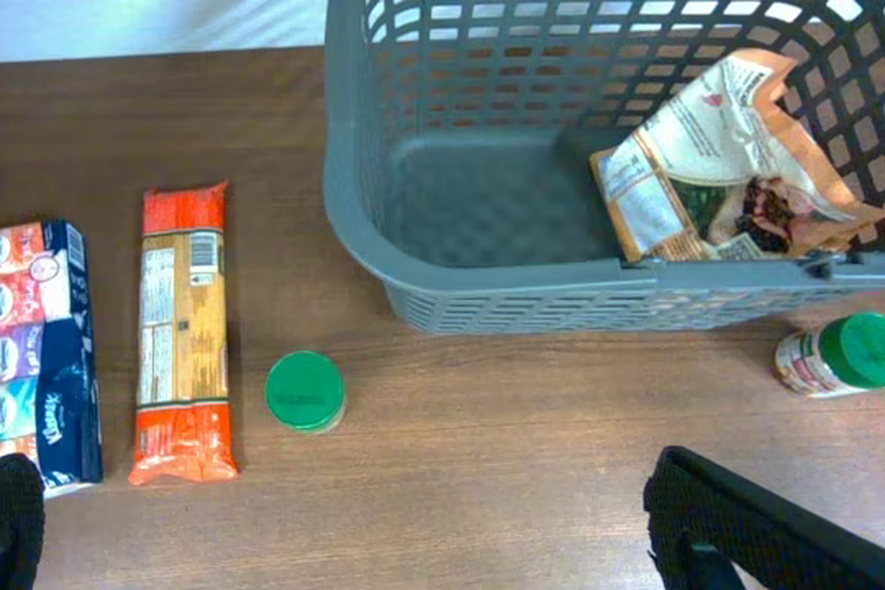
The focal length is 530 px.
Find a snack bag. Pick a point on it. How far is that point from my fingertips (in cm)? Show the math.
Where the fingertips would meet: at (372, 484), depth ~ 9.5 cm
Snack bag: at (182, 394), depth ~ 50.3 cm
Ahead = object depth - fingertip depth = 50.3 - 9.5 = 40.8 cm
Right of the fingertips ~ -18.4 cm
Down from the fingertips ~ 5.9 cm
Total distance = sqrt(ahead**2 + right**2 + down**2) = sqrt(40.8**2 + (-18.4)**2 + 5.9**2) = 45.1 cm
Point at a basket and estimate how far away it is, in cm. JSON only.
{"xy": [484, 89], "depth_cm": 52.6}
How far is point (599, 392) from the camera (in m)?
0.532
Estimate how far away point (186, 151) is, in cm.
62.3
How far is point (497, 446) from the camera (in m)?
0.515
